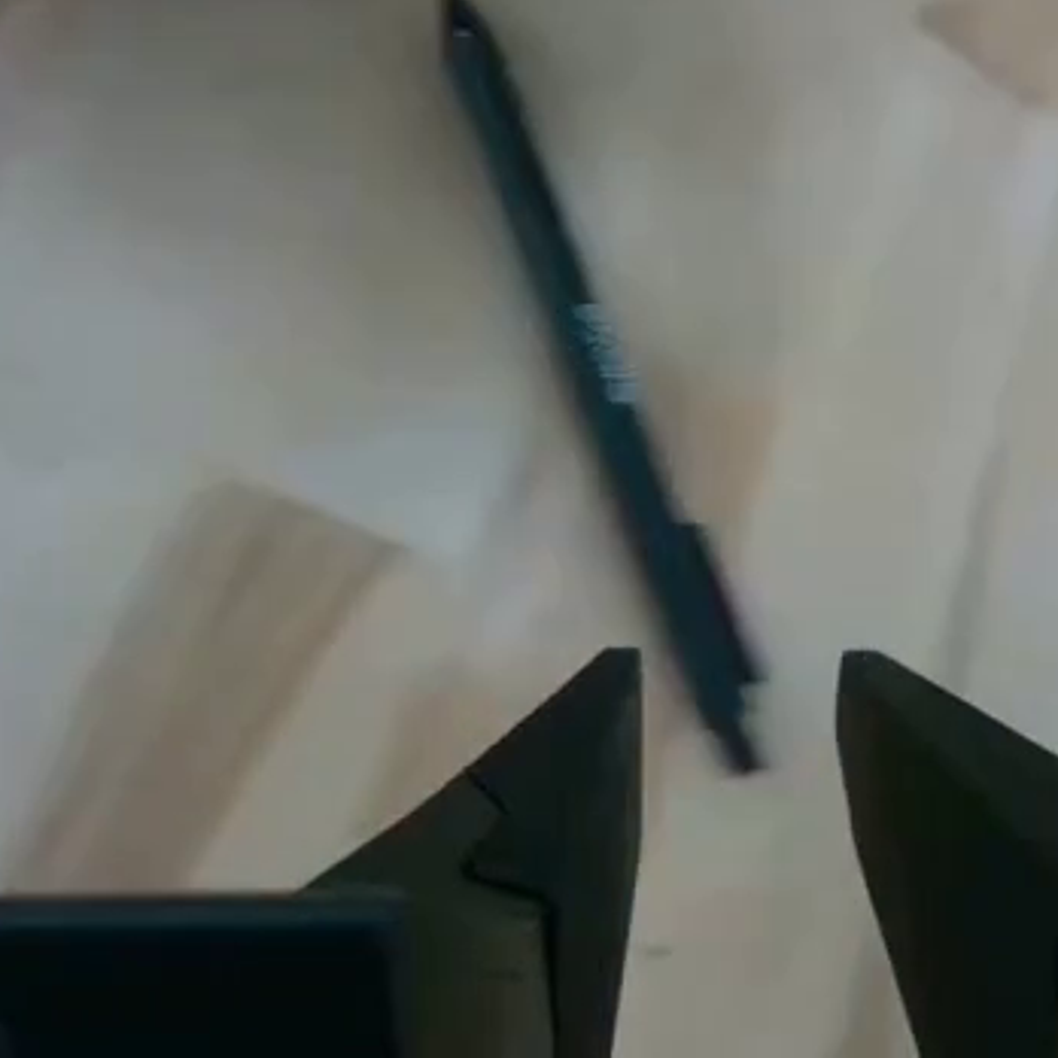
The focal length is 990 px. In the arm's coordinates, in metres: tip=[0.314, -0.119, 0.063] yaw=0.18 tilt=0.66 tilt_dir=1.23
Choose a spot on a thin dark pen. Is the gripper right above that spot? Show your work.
Thin dark pen: pixel (585, 360)
Going straight down, the gripper lands at: (592, 708)
Offset right in the image ~ -0.003 m
Offset up in the image ~ 0.058 m
Image right, in the arm's axes = (cos(yaw), sin(yaw)) = (cos(0.18), sin(0.18)) = (0.984, 0.179)
Image up, in the arm's axes = (-sin(yaw), cos(yaw)) = (-0.179, 0.984)
Move = offset right * image right + offset up * image up = -0.003 * (0.984, 0.179) + 0.058 * (-0.179, 0.984) = (-0.013, 0.057) m
New position = tip + move = (0.314, -0.119) + (-0.013, 0.057) = (0.301, -0.062) m
Distance to move = sqrt((-0.013)**2 + 0.057**2) = 0.058 m
Lined up (within 0.02 m)? 0.058 >= 0.02, so no
